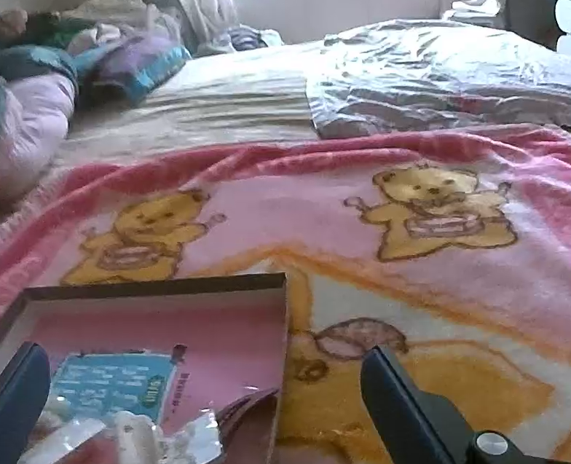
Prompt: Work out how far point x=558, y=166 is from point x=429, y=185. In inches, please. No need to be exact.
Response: approx 8 in

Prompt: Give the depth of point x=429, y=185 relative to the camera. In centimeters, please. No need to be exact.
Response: That's 56 cm.

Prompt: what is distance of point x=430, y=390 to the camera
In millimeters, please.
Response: Maybe 315 mm.

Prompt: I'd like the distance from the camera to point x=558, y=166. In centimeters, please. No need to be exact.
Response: Somewhere near 55 cm.

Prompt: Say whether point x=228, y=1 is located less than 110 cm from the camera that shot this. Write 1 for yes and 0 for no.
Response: 0

